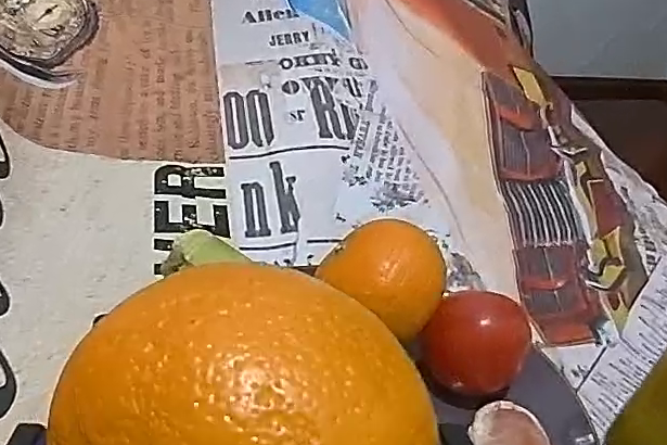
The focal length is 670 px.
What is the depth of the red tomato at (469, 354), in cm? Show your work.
True size ≈ 4.9 cm
Edges: (447, 392), (504, 295)
Apparent size = sqrt((504 - 447)^2 + (392 - 295)^2) = 113 px
Depth = focal length * true size / apparent size = 670 * 4.9 / 113 = 29.1 cm
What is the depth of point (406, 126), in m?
0.430
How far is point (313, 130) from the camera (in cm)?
41.6
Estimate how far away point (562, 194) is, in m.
0.413
